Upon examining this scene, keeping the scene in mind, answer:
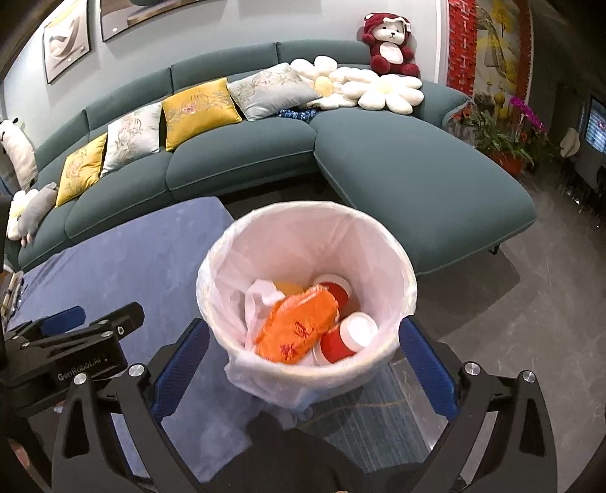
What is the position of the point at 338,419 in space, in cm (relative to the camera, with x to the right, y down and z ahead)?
(9.5, 47.1, 55.1)

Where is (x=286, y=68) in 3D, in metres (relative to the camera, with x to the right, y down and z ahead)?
(-0.109, -1.102, 1.069)

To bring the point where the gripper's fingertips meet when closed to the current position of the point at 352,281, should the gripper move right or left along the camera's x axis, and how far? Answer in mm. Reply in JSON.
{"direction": "right", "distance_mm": 80}

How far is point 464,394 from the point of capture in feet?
0.191

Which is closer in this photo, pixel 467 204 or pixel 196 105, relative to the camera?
pixel 467 204

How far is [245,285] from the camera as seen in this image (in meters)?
0.342

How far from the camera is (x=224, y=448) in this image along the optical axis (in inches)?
7.69

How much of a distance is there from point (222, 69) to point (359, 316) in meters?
1.602

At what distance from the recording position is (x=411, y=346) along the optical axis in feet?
0.330

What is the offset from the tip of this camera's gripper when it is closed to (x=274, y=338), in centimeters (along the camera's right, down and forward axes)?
(-4.0, 6.9, 15.3)

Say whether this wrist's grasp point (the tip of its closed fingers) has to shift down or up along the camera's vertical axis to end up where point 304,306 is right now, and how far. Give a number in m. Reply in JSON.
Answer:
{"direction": "down", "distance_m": 0.029}

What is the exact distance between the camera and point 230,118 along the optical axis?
3.407 feet

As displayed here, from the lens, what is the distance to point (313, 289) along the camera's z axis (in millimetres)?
303

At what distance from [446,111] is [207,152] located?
51.15 inches

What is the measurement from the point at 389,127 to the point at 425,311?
0.799m

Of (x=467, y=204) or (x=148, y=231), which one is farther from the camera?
(x=467, y=204)

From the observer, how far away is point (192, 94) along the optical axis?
0.988 m

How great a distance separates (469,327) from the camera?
0.689 m

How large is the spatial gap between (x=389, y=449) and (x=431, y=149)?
1.033 metres

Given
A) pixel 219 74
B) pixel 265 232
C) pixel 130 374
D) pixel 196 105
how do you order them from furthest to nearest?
1. pixel 219 74
2. pixel 196 105
3. pixel 265 232
4. pixel 130 374

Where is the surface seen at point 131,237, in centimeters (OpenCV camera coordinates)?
(-43.3, -4.3, 47.0)

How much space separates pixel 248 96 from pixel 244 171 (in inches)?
19.33

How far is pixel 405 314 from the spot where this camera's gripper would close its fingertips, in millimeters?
133

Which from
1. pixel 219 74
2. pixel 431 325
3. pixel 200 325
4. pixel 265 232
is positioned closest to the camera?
pixel 200 325

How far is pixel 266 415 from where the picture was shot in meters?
0.233

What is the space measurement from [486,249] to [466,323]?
1.022 ft

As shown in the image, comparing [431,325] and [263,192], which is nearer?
[431,325]
